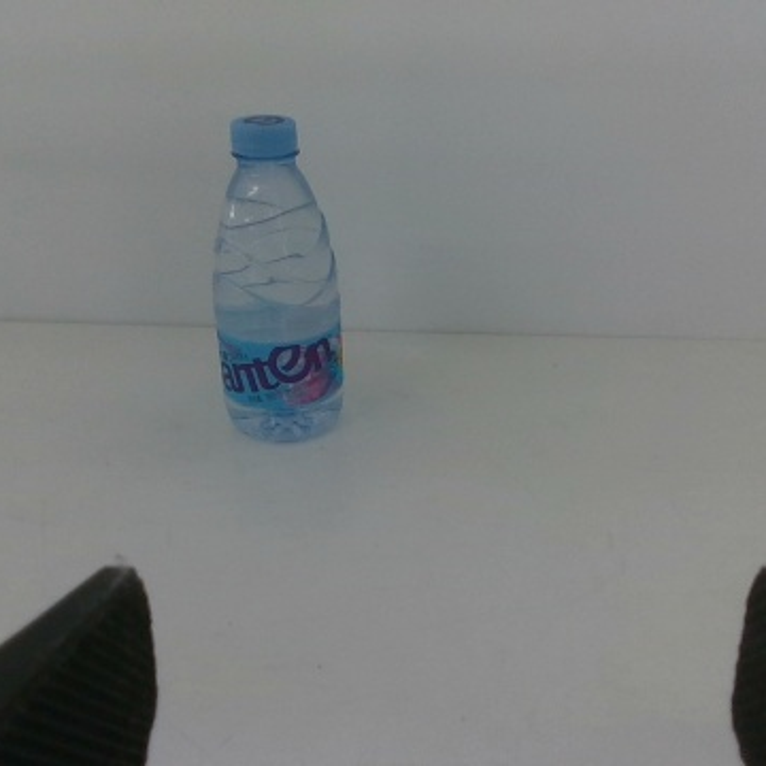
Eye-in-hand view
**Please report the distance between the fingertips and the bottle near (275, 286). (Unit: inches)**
about 14.8in

